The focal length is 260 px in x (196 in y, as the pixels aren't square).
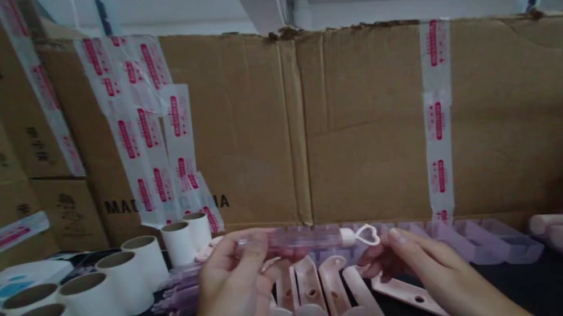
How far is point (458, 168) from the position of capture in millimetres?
453

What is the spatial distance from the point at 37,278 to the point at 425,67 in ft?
2.412

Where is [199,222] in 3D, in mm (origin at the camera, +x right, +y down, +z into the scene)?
(-141, 155, 470)

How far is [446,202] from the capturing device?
46.7 centimetres

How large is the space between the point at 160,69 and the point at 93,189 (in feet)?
1.027

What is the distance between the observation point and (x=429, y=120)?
0.437 meters

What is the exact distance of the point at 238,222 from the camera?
19.96 inches

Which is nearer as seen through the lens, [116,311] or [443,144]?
[116,311]

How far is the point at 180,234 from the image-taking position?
1.463 feet

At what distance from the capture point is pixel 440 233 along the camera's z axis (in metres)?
0.470

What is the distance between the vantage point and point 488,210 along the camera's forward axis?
465mm

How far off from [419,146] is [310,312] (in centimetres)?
38.1

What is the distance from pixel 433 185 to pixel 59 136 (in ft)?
2.186

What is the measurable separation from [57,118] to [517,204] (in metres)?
0.852

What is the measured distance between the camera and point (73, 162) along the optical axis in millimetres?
495

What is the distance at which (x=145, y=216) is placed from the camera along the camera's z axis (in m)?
0.522

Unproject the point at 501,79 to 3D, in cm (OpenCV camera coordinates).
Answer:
(36.8, -17.1, 41.4)

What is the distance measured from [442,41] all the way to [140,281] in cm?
63.7

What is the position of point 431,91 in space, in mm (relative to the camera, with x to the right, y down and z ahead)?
(253, -144, 425)
